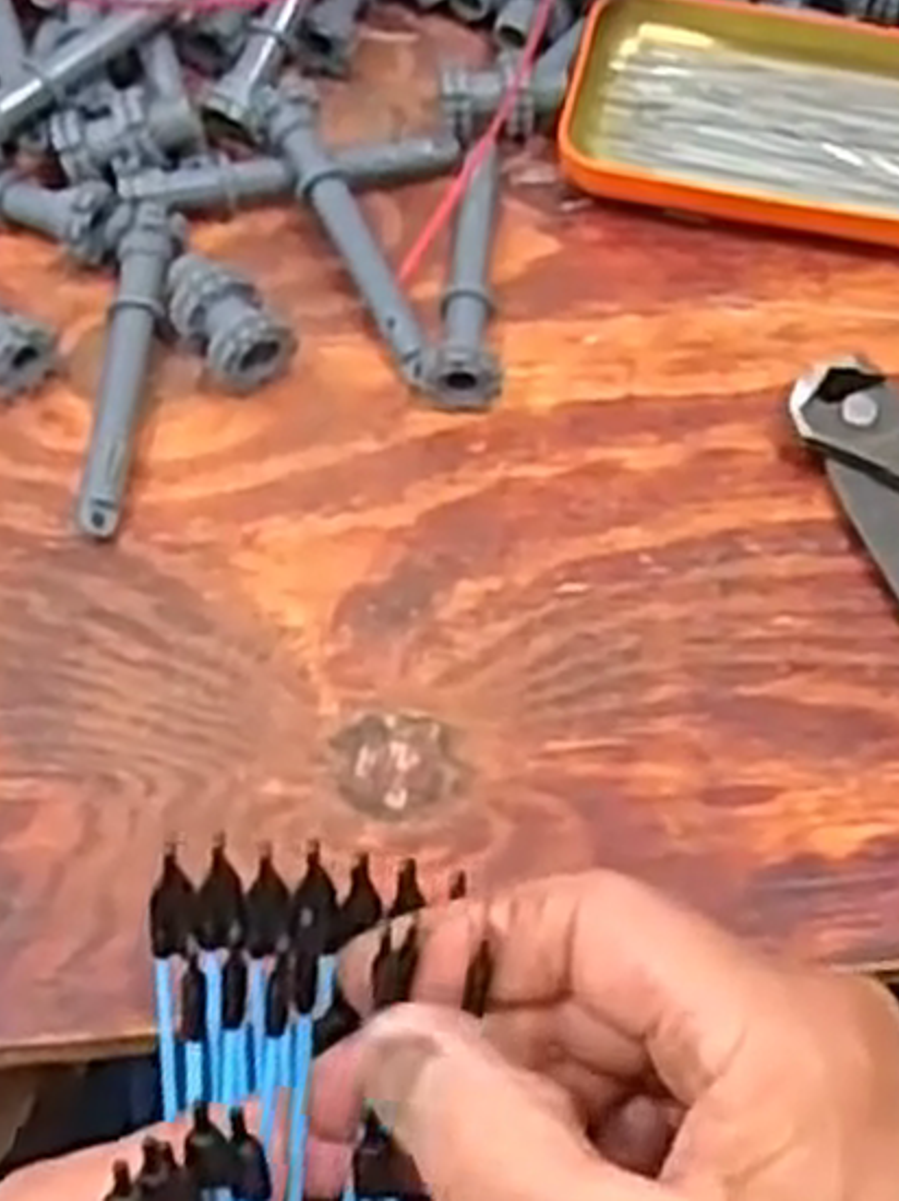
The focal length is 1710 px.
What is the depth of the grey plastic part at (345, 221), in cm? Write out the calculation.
Endpoints: (274, 99), (426, 375)
Physical size: about 8.6 cm
Apparent size = sqrt((426 - 274)^2 + (375 - 99)^2) = 315 px
Depth = focal length * physical size / apparent size = 1710 * 8.6 / 315 = 46.7 cm
